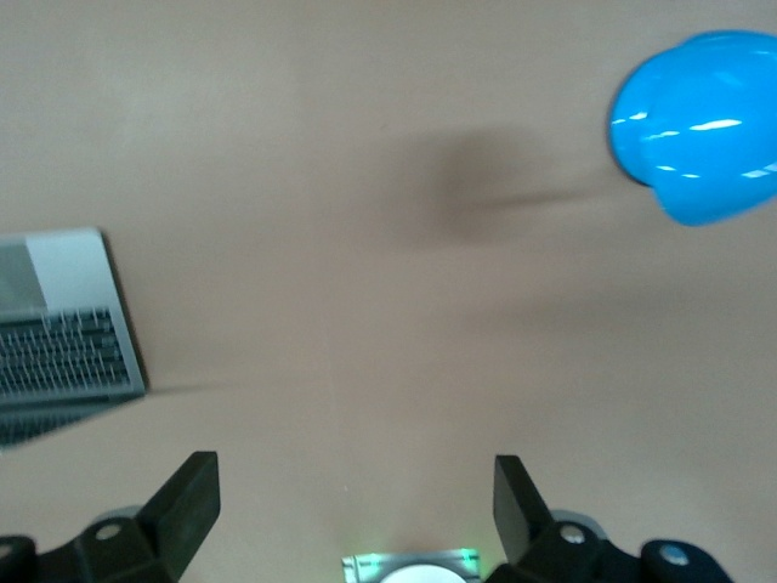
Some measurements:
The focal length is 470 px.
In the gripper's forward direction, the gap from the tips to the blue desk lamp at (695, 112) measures 4.8 in.
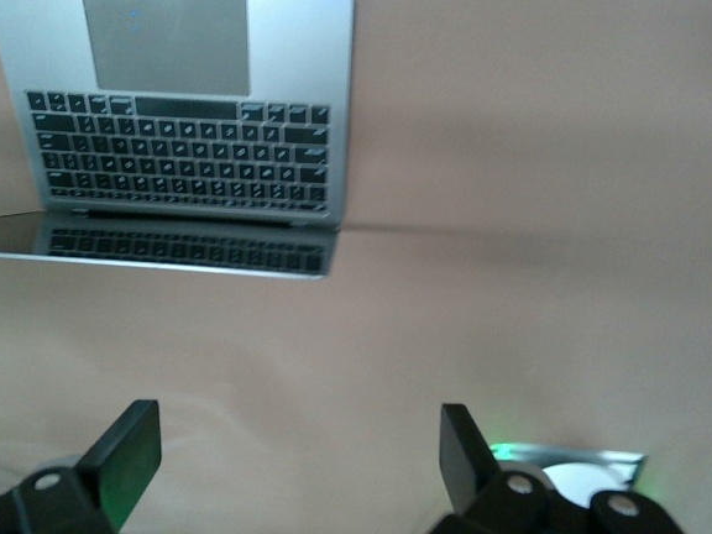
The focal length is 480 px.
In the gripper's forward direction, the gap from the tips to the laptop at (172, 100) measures 10.8 in.
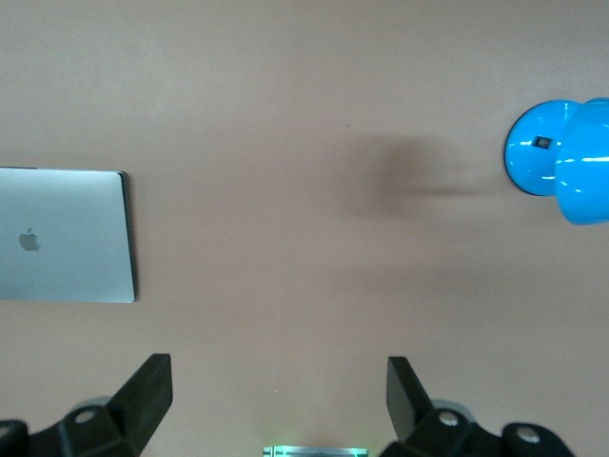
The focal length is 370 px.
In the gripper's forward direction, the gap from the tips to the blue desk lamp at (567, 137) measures 6.7 in.
